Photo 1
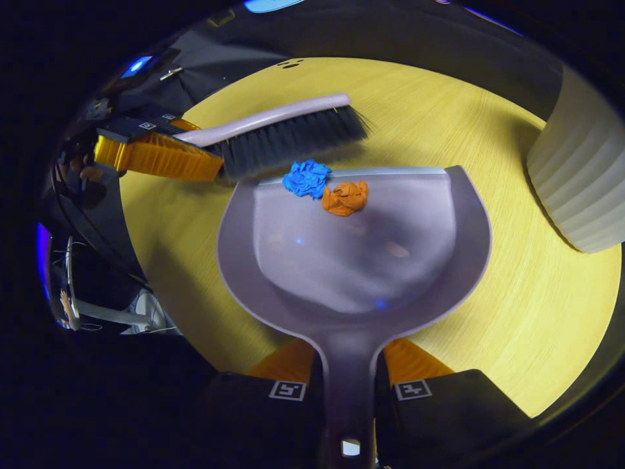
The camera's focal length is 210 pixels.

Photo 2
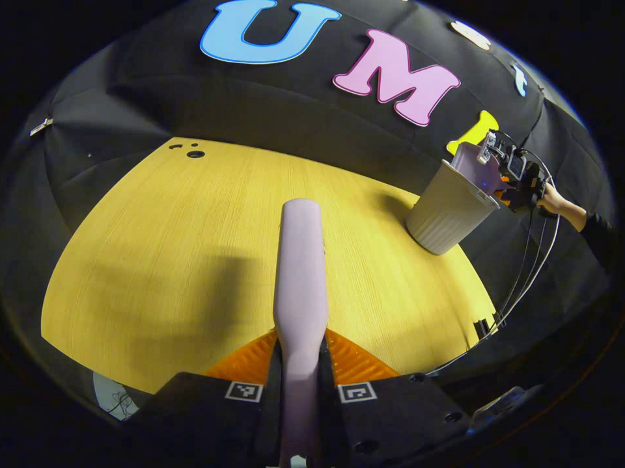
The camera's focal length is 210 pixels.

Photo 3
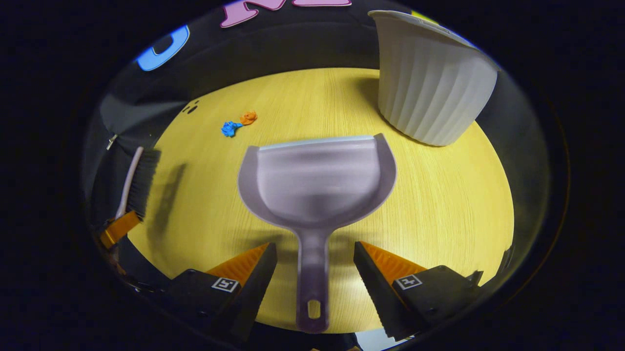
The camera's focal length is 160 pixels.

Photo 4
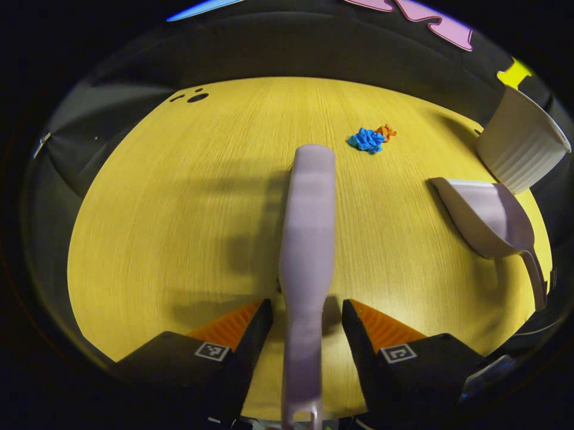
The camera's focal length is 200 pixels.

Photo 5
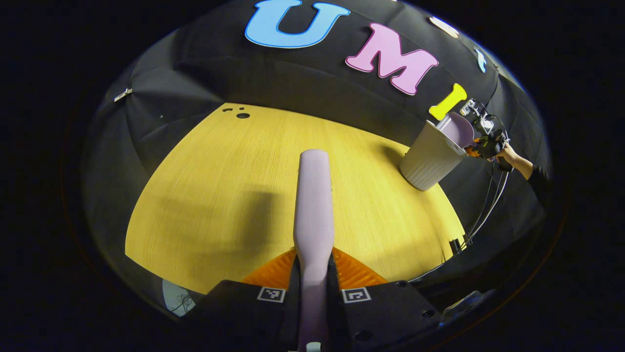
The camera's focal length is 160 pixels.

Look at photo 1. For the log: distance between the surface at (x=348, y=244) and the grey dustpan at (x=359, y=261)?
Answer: 17 millimeters.
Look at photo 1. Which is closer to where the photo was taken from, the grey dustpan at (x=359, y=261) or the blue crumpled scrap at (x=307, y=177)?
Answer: The grey dustpan.
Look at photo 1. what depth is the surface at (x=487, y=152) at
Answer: 169 millimeters.
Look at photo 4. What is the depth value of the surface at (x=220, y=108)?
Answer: 299 millimeters.
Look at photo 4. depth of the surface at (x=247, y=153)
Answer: 233 millimeters.
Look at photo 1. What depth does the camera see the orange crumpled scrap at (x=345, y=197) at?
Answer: 169 millimeters.
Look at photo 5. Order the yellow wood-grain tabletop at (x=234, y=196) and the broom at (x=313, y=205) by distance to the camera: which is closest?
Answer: The broom.
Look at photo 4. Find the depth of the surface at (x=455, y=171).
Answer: 227 millimeters.
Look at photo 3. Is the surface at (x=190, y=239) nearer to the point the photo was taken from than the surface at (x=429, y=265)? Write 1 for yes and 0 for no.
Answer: 0
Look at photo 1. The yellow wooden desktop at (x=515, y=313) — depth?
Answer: 102 millimeters.
